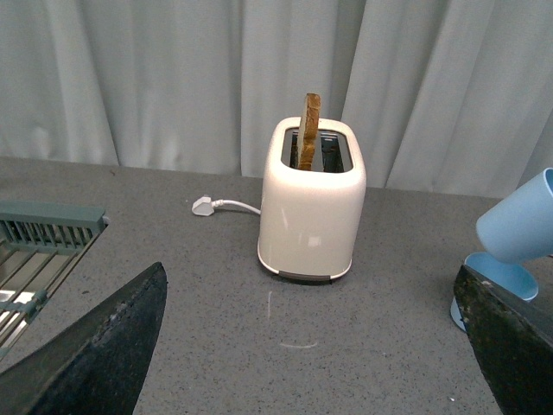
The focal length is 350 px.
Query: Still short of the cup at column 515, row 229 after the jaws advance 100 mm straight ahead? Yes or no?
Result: Yes.
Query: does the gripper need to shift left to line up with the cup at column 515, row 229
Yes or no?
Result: No.
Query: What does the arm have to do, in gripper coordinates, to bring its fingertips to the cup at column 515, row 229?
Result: Right by 239 mm; down by 126 mm; forward by 220 mm.
